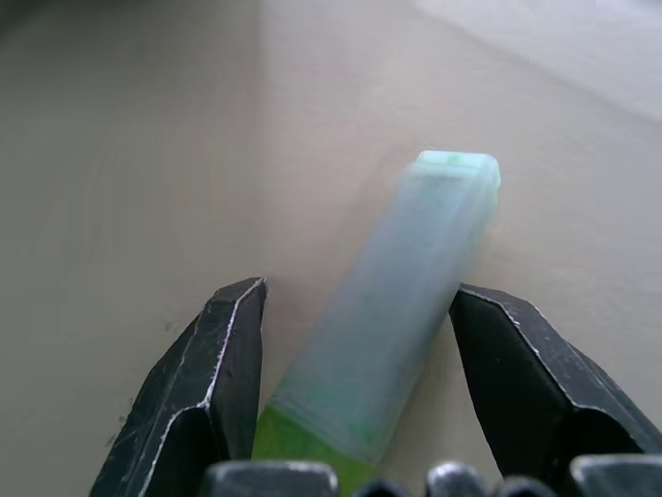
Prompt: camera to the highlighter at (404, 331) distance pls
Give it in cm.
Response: 8.8 cm.

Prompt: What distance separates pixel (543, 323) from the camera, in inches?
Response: 2.8 in.

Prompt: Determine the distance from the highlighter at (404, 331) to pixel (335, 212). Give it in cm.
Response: 4.4 cm.

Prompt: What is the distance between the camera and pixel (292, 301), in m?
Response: 0.107 m.

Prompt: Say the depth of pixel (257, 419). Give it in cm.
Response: 8.7 cm.

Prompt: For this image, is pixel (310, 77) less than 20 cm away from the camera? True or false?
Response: True.

